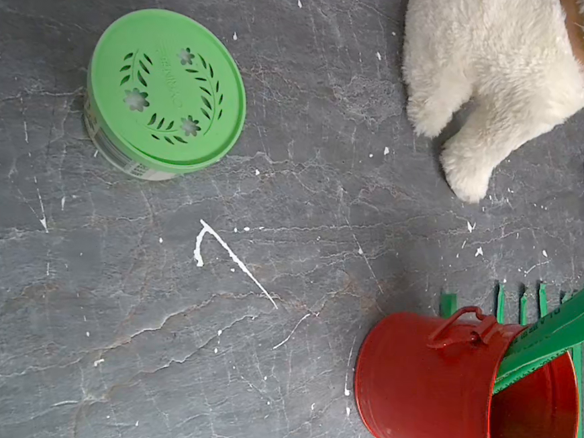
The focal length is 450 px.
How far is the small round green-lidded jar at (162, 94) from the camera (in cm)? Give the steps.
Physical span ~ 6.9 cm
Endpoints: (86, 91), (246, 99)
Span in the image = sqrt((246 - 86)**2 + (99 - 91)**2) = 160 px
Distance from the camera = focal length * physical span / span in the image = 450 * 6.9 / 160 = 19.4 cm
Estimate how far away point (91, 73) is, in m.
0.18
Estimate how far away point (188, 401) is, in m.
0.25
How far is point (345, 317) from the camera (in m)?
0.32
